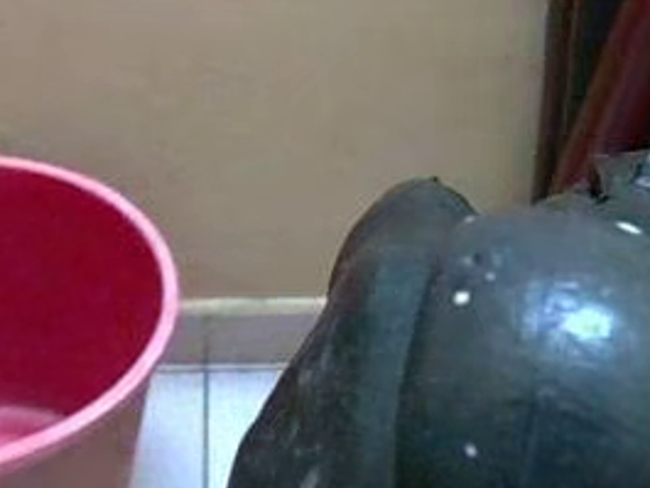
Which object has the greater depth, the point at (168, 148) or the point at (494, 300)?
The point at (168, 148).
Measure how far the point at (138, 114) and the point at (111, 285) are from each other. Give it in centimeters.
13.3 cm.
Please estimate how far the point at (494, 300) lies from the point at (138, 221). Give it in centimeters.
68.2 cm.
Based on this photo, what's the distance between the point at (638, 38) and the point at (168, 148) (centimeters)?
38.1 cm.
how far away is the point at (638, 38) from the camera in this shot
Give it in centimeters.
61.1 cm.
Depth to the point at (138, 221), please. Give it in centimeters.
72.8 cm.
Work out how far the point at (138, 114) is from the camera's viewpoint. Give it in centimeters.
78.3 cm.
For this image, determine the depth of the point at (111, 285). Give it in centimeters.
76.2 cm.
